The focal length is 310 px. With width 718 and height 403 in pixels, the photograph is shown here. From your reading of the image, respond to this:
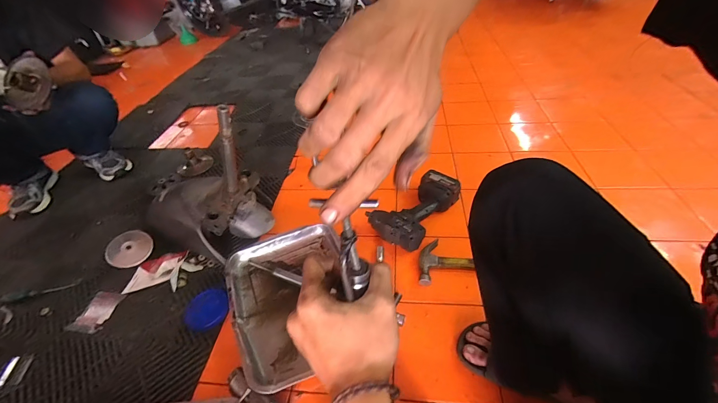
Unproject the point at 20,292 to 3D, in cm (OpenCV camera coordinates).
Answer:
(-89.2, 24.1, 81.5)

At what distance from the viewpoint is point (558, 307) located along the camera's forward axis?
1.201 feet

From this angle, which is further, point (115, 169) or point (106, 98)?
point (115, 169)

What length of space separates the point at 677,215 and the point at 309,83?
3.738 feet

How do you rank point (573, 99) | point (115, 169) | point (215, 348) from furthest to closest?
point (573, 99), point (115, 169), point (215, 348)

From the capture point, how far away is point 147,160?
131.4 cm

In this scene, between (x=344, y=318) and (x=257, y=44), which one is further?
(x=257, y=44)

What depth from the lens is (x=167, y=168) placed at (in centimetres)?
125.0

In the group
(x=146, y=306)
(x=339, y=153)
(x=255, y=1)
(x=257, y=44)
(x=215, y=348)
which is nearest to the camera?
(x=339, y=153)

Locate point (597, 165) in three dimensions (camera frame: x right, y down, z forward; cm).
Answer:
(81.9, -12.3, 106.0)

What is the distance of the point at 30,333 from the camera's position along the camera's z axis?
752 millimetres

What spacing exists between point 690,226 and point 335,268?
105.5 centimetres

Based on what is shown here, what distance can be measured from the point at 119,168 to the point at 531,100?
5.755 ft

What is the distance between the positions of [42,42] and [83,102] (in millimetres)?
248

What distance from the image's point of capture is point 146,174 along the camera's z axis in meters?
1.241

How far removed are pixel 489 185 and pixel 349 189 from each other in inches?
9.80

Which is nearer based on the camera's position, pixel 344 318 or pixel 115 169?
pixel 344 318

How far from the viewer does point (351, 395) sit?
223 millimetres

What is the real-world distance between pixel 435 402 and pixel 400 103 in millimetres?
594

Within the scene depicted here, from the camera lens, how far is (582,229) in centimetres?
35.5

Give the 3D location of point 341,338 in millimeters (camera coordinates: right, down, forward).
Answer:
(-14, 109, 245)

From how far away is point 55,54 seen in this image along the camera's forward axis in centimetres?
103.5

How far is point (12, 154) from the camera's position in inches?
41.27
